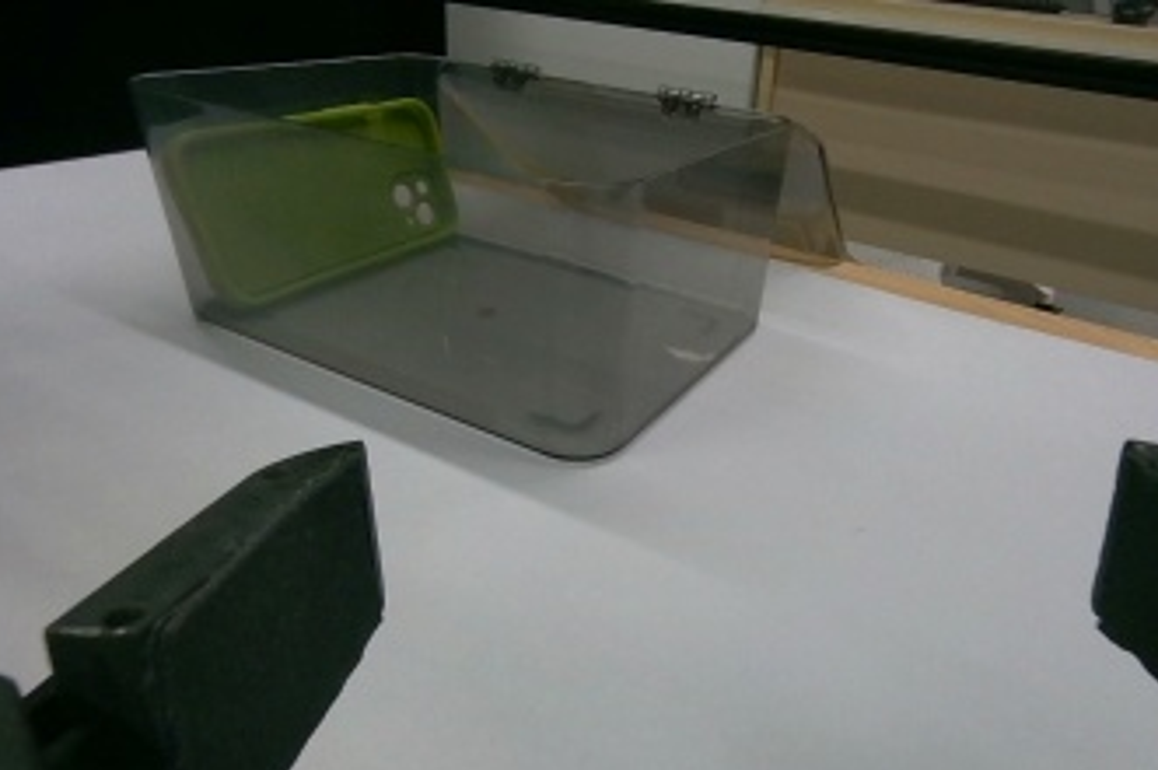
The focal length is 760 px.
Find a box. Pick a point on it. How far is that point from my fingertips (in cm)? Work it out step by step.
Where the fingertips would meet: pixel (730, 477), depth ≈ 11.2 cm
Box: pixel (477, 232), depth ≈ 24.0 cm
Forward = object depth − fingertip depth = 24.0 − 11.2 = 12.8 cm
Right of the fingertips ≈ -7.0 cm
Down from the fingertips ≈ -6.8 cm
Total distance = √(forward² + right² + down²) = √(12.8² + (-7.0)² + (-6.8)²) = 16.1 cm
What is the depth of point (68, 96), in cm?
104.5
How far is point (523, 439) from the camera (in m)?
0.273
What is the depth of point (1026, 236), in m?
1.348
